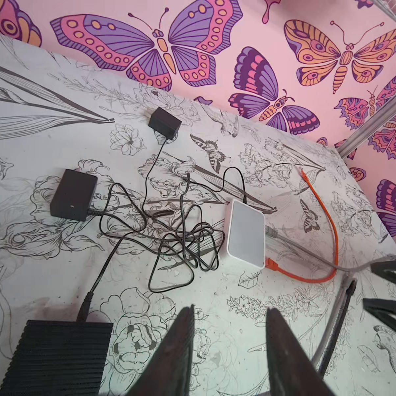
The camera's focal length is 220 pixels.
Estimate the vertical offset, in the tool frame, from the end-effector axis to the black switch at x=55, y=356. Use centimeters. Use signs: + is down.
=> 10.2
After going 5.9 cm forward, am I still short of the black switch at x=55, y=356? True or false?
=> False
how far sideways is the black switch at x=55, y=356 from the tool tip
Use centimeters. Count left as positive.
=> 13.8
